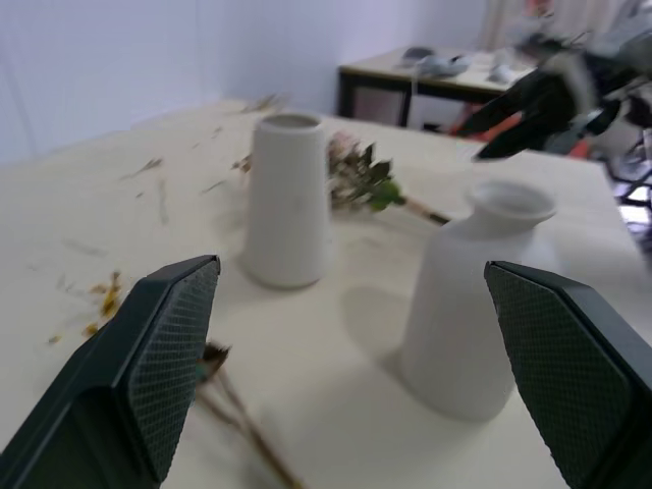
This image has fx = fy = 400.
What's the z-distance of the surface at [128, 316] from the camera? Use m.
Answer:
about 0.068 meters
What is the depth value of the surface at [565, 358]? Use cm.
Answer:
about 7.1 centimeters
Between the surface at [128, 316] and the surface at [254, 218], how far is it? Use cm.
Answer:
about 23.3 centimeters
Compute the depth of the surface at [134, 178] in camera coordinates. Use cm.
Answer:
about 50.0 centimeters
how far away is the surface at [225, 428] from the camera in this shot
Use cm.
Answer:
about 21.6 centimeters
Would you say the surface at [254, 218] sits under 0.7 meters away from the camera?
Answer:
yes
